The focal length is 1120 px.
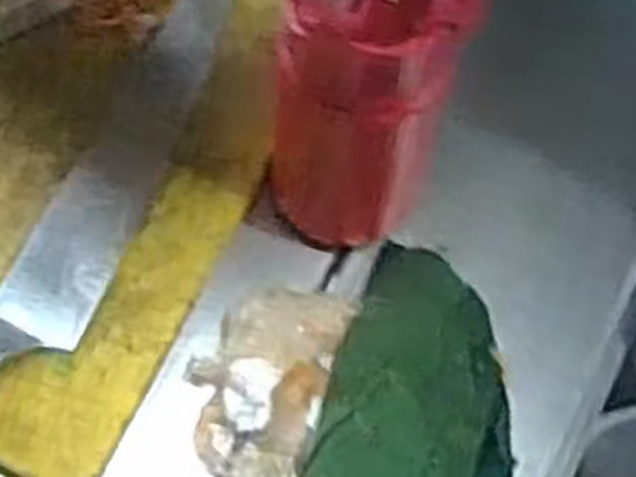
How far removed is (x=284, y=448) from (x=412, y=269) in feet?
0.356

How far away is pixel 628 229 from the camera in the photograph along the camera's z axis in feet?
1.958

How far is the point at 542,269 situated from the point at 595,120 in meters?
0.142

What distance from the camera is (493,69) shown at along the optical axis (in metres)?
0.693

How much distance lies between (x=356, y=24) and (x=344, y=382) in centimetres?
17.7

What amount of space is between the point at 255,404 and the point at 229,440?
0.033 metres

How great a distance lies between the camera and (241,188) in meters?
0.574

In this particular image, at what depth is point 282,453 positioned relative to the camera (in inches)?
20.70

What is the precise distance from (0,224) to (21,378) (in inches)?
3.22

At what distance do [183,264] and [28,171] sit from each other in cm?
9.4

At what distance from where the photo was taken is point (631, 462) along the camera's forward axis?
0.711 meters

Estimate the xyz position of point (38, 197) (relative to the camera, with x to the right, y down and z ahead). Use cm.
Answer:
(-14.2, -2.1, 55.6)

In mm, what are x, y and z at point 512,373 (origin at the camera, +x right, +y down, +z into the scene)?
(93, 67, 576)

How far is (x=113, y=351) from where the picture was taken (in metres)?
0.532

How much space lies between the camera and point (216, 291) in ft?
1.879

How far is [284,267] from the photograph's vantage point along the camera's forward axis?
1.920 feet

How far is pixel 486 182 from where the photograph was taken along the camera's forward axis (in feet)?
1.972

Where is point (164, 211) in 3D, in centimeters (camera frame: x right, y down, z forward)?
(-7.7, -1.4, 56.1)
